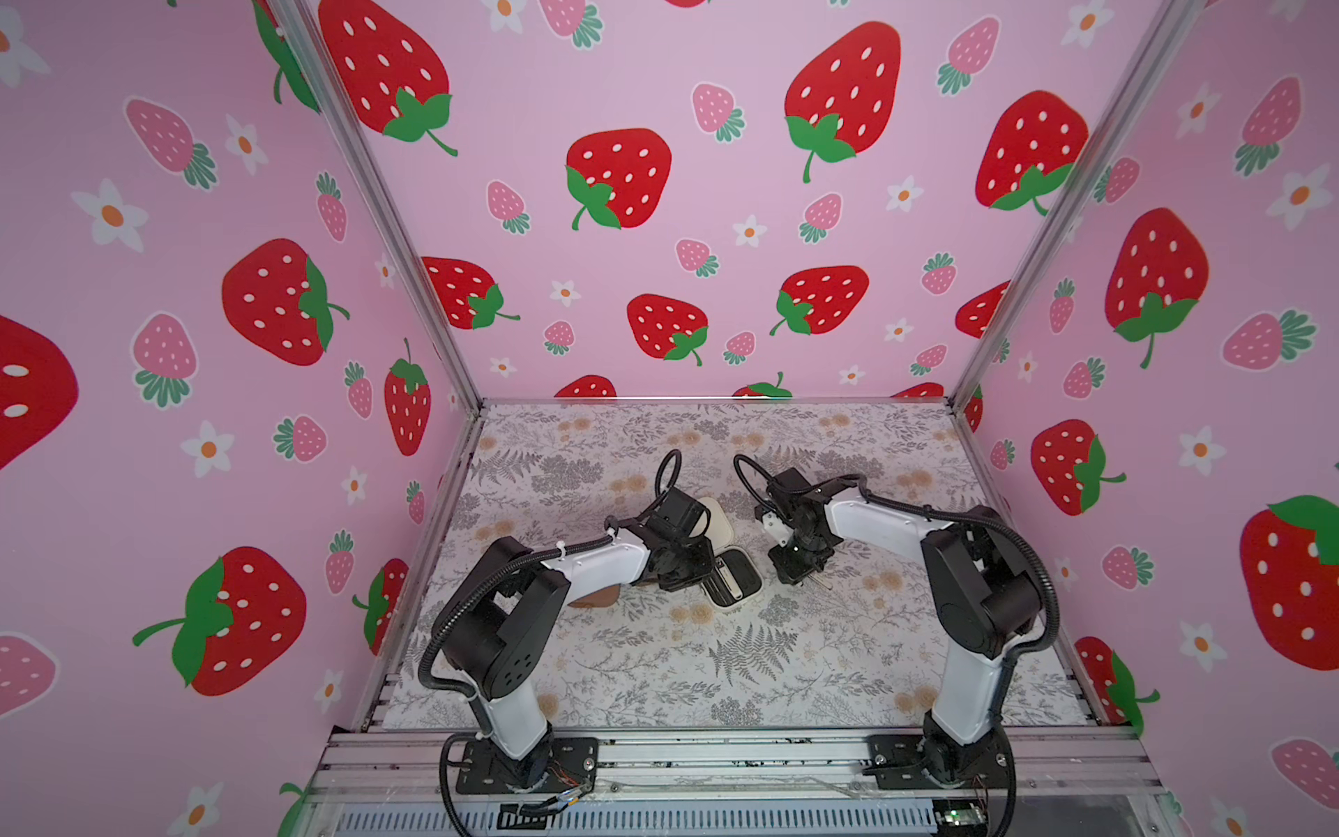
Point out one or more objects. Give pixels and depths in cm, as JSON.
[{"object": "aluminium base rail frame", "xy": [395, 782], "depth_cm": 73.7}]
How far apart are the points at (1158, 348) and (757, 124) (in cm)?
68.7
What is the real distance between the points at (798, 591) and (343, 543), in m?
0.763
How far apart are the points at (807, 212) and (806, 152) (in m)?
0.102
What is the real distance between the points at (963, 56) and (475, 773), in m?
1.271
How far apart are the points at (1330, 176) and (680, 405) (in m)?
1.001
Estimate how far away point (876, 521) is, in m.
0.615
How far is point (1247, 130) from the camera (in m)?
0.616
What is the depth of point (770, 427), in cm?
118.4
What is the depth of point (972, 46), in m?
0.740
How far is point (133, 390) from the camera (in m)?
0.509
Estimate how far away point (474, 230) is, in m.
0.944
